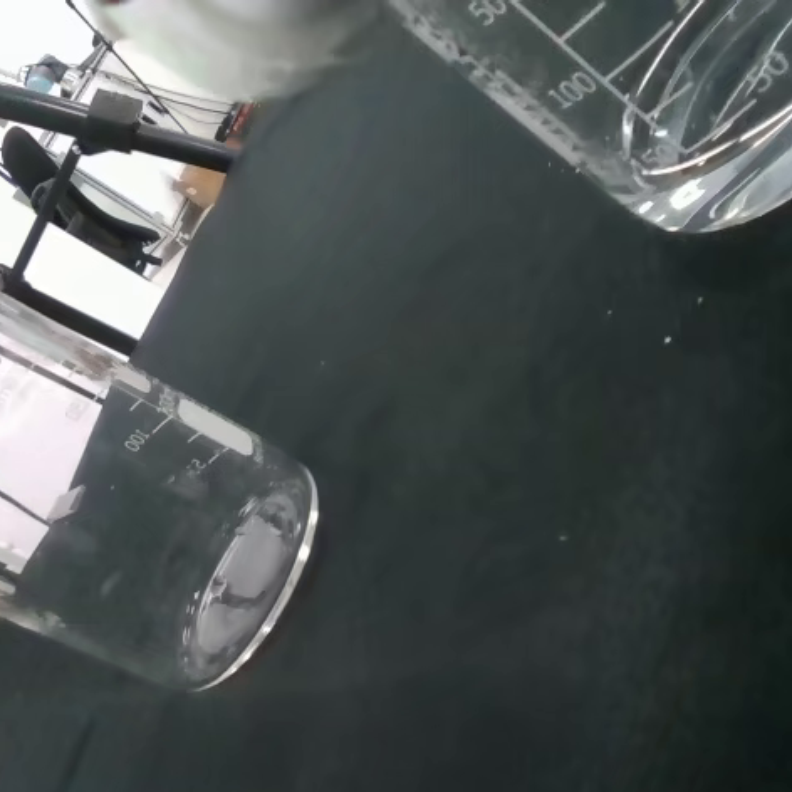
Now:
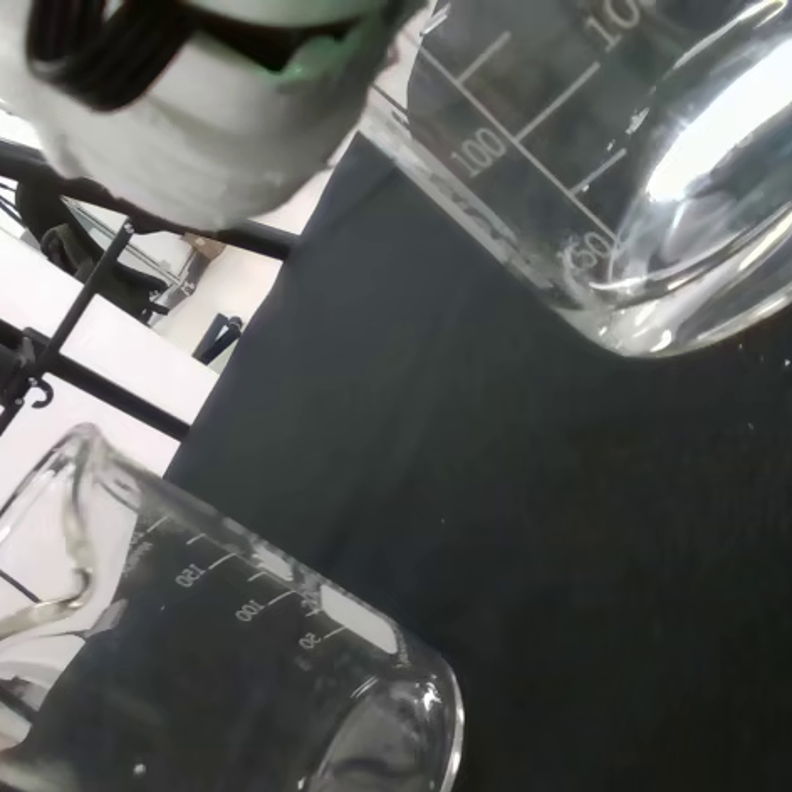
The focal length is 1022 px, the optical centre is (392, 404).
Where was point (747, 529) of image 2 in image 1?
[529, 313]
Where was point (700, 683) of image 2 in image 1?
[480, 439]
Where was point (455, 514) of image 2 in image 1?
[332, 356]
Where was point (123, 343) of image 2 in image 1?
[117, 293]
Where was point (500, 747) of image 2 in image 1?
[341, 527]
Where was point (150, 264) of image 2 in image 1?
[143, 216]
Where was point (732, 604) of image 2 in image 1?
[510, 374]
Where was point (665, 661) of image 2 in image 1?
[460, 430]
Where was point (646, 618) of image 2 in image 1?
[452, 400]
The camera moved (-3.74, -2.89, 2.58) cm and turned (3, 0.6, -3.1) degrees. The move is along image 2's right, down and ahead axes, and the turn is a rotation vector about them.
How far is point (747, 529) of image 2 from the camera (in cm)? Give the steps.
Same point in image 1: (529, 313)
Lens distortion: small
Corrected for the turn = (529, 313) rotated by (-3, -0.6, 3.1) degrees = (521, 374)
Parallax in x = 521 − 747 = -226 px
Pixels from centre = 521 − 392 = 129 px
Depth = (focal length × move right − pixels from centre × move ahead) / parallax = (1022 × (-3.74) − 129 × 2.58) / (-226) = (-3822.28 − 332.82) / (-226) = -4155.1 / (-226) = 18.4 cm
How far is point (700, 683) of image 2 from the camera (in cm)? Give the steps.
Same point in image 1: (480, 439)
Lens distortion: small
Corrected for the turn = (480, 439) rotated by (-3, -0.6, 3.1) degrees = (466, 497)
Parallax in x = 466 − 700 = -234 px
Pixels from centre = 466 − 392 = 74 px
Depth = (focal length × move right − pixels from centre × move ahead) / parallax = (1022 × (-3.74) − 74 × 2.58) / (-234) = (-3822.28 − 190.92) / (-234) = -4013.2 / (-234) = 17.2 cm
